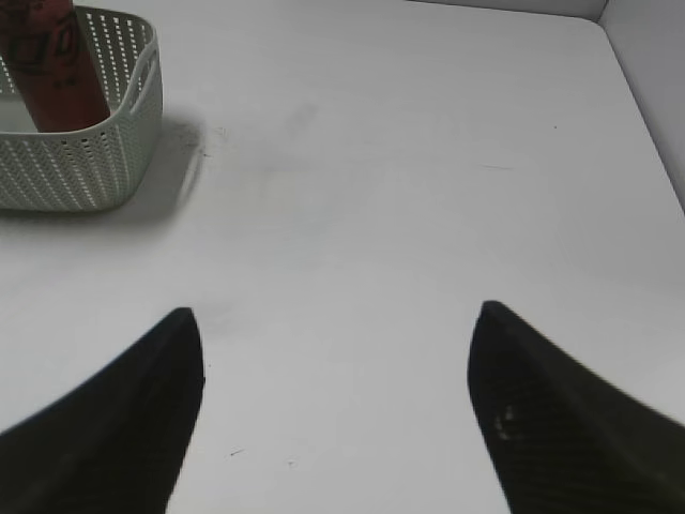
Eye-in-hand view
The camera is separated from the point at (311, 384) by 317 mm.
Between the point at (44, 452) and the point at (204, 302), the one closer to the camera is the point at (44, 452).
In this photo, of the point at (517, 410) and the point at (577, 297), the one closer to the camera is the point at (517, 410).
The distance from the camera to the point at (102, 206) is 378 mm.
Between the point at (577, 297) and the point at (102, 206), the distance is 341 mm.
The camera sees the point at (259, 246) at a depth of 381 mm.
